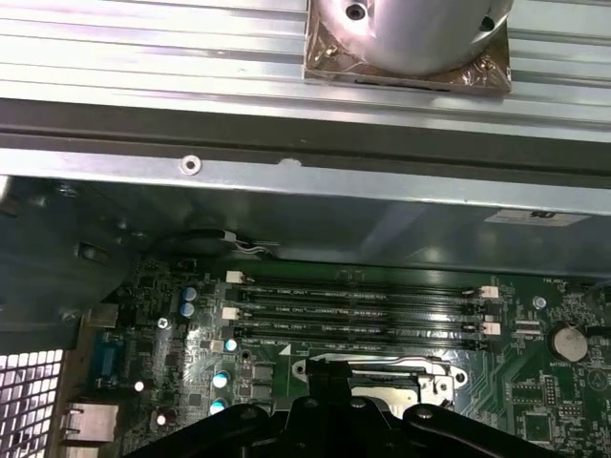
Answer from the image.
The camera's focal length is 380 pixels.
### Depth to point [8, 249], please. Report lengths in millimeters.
Approx. 112 mm

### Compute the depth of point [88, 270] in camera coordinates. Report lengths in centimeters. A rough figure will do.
Approx. 16 cm

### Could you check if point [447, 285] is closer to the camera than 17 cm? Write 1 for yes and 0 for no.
0

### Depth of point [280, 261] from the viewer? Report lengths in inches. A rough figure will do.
Approx. 9 in

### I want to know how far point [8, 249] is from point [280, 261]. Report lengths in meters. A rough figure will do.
Approx. 0.14 m

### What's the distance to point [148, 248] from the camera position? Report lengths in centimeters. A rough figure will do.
Approx. 21 cm

